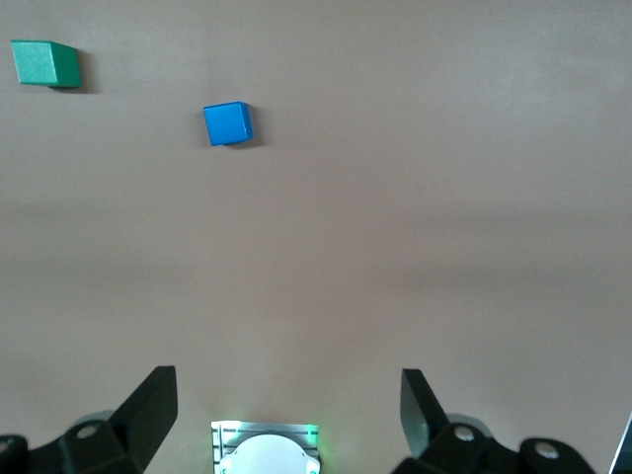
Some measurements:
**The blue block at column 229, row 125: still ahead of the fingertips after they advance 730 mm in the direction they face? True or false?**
false

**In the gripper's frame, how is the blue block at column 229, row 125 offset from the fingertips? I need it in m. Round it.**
In the end effector's own frame, reaching the blue block at column 229, row 125 takes a move of 0.10 m to the left, 0.17 m up and 0.35 m forward.

